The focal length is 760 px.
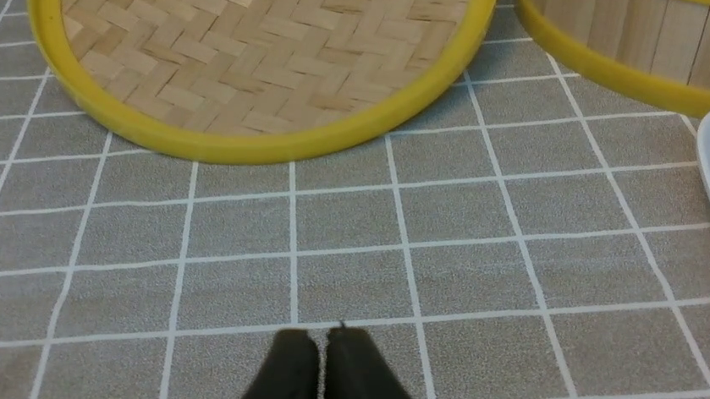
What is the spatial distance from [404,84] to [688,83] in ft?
0.428

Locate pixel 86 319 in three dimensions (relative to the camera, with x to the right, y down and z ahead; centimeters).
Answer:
(-10.5, 4.7, 29.5)

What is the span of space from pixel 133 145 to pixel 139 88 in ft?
0.107

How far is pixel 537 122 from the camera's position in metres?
0.377

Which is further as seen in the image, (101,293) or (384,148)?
(384,148)

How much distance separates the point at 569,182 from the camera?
346 millimetres

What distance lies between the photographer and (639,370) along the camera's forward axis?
274mm

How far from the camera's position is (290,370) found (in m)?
0.099

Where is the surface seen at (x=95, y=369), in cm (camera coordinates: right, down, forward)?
(-9.6, 6.3, 27.7)

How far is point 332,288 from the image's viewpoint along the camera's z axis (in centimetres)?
30.5

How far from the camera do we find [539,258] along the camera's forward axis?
0.315 metres

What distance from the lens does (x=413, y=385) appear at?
0.888 feet

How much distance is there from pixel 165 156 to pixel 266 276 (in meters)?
0.098

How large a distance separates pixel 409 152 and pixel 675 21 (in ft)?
0.429

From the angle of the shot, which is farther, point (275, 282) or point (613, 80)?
point (613, 80)

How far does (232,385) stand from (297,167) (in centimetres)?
12.2

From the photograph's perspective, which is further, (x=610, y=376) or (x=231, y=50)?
(x=231, y=50)

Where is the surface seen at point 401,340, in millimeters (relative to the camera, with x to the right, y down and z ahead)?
(17, 52, 285)

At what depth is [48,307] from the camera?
0.300 m

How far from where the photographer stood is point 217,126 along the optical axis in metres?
0.375

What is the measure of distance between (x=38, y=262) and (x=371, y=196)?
0.484 feet
